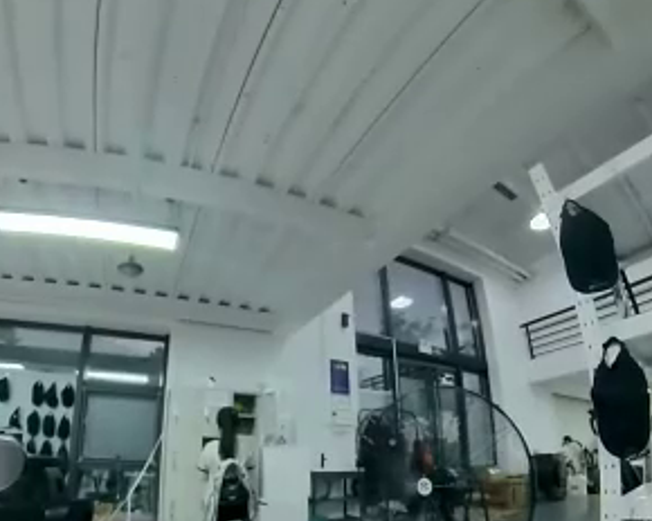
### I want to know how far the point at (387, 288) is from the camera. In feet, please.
19.6 feet

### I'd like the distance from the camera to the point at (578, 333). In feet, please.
18.8 feet

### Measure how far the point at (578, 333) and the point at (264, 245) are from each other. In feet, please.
19.8 feet

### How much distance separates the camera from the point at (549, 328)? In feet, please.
21.1 feet

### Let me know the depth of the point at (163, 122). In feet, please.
5.9 feet

